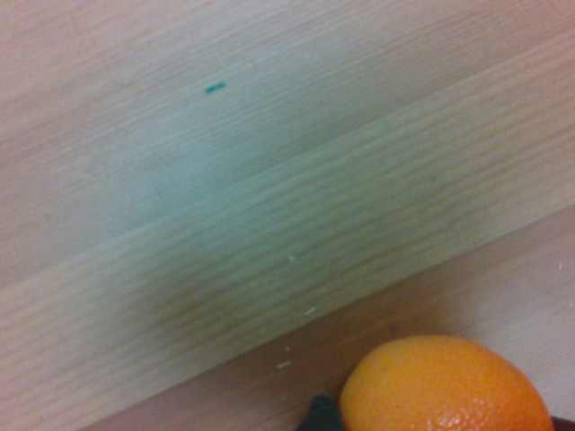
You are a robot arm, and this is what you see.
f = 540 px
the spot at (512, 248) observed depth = 12.6 centimeters
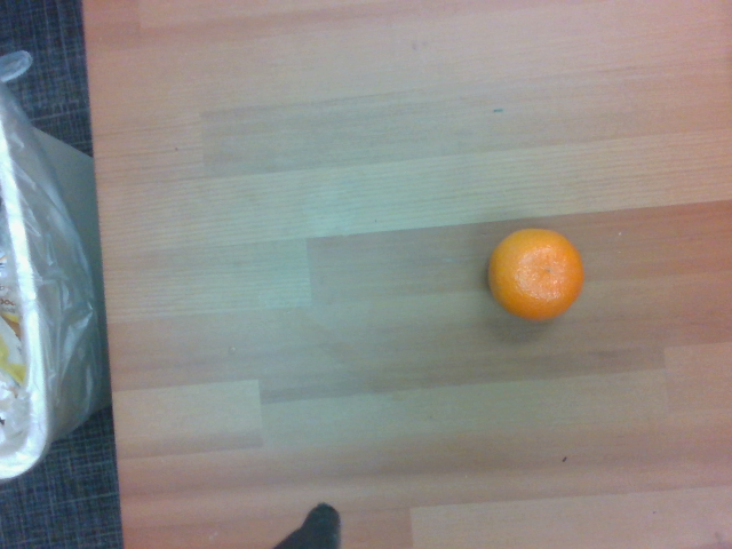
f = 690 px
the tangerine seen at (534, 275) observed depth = 37.5 centimeters
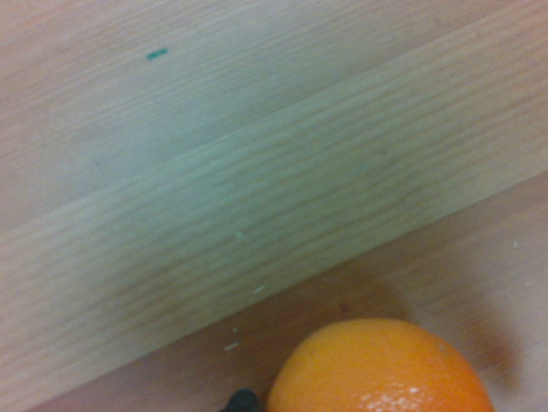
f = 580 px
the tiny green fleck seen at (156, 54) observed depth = 12.2 centimeters
